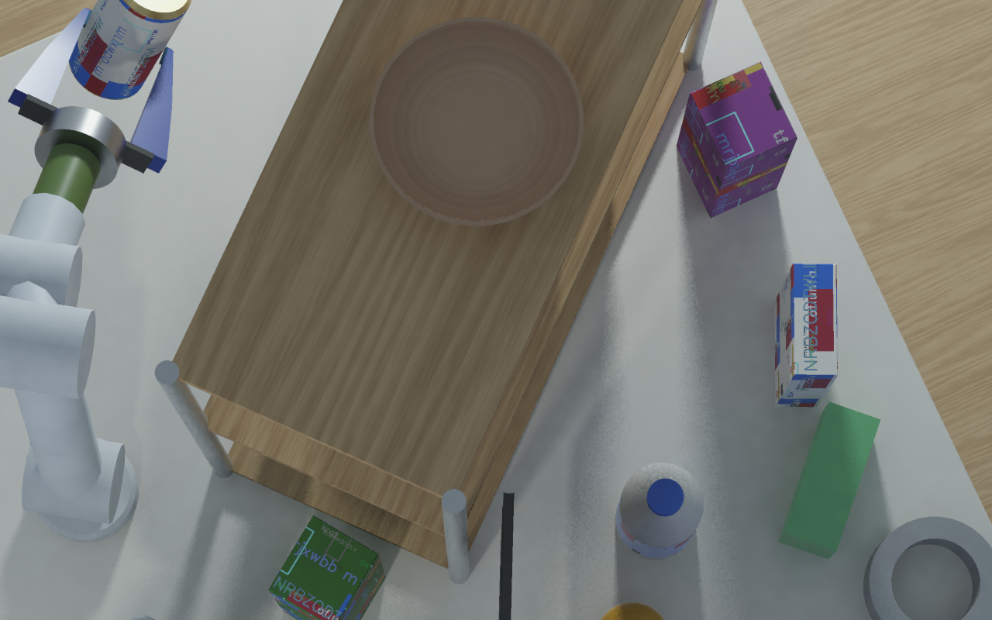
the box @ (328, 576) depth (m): 2.75
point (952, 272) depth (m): 3.95
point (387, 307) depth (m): 2.45
